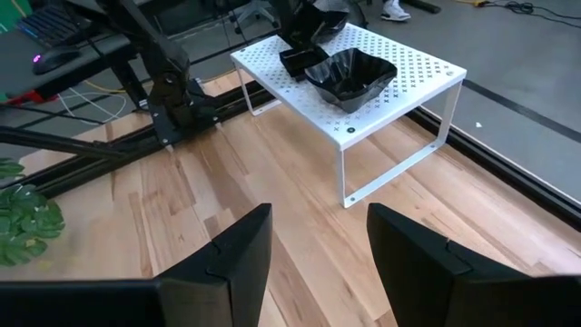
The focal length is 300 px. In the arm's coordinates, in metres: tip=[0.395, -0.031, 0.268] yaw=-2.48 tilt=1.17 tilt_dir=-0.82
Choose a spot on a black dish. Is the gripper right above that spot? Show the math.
Black dish: pixel (349, 77)
Spot straight below the gripper: below the picture
Offset right in the picture: about 0.038 m
Offset up in the picture: about 0.304 m
Picture right, in the arm's axes = (cos(yaw), sin(yaw)) = (cos(-2.48), sin(-2.48)) = (-0.789, -0.614)
Picture up, in the arm's axes = (-sin(yaw), cos(yaw)) = (0.614, -0.789)
Move = offset right * picture right + offset up * picture up = 0.038 * (-0.789, -0.614) + 0.304 * (0.614, -0.789) = (0.157, -0.263) m
Goal = tip + move = (0.395, -0.031) + (0.157, -0.263) = (0.552, -0.294) m
Distance to move = sqrt(0.157^2 + (-0.263)^2) = 0.306 m
Lined up (within 0.02 m)? 0.306 >= 0.02, so no
